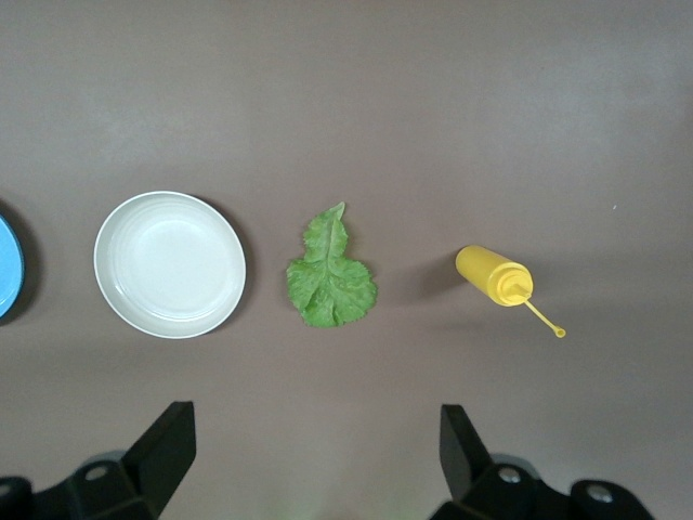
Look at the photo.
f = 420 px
Query: If the robot grabbed at the view's centre and missed the yellow squeeze bottle at pixel column 499, row 276, which way should the next attempt move, left or right?
Result: right
Query: If the yellow squeeze bottle at pixel column 499, row 276 started tipping sideways toward the green lettuce leaf, which side of the yellow squeeze bottle at pixel column 499, row 276, left or right as the camera sees it, would need a brace?
Result: left
